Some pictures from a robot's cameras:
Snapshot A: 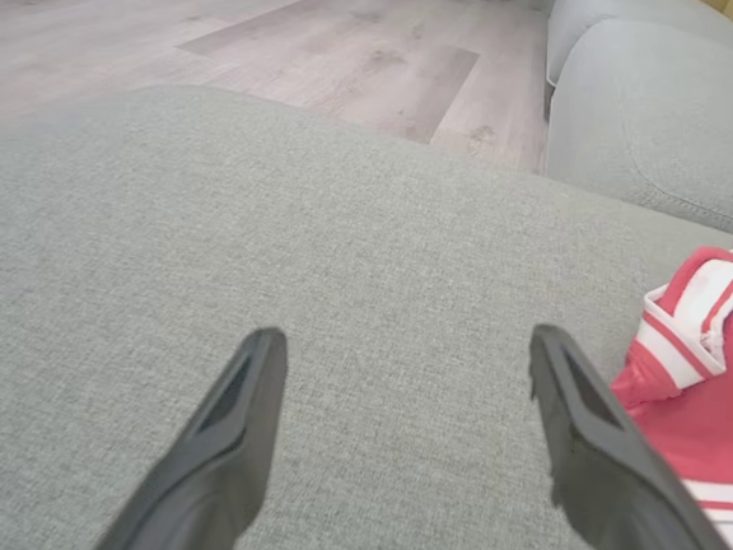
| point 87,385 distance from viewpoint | 9 inches. |
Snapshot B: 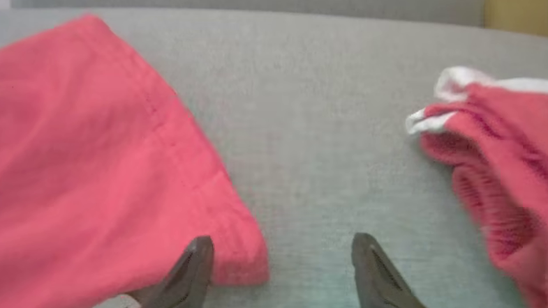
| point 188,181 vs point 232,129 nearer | Point 188,181. |
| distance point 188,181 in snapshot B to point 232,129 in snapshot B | 2 inches. |
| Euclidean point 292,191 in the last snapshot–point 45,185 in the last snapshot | 4 inches. |
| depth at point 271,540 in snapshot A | 7 inches. |
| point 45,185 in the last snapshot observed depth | 5 inches. |
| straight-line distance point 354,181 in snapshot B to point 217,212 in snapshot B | 3 inches. |
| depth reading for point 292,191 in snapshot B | 6 inches. |
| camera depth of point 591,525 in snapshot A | 3 inches. |
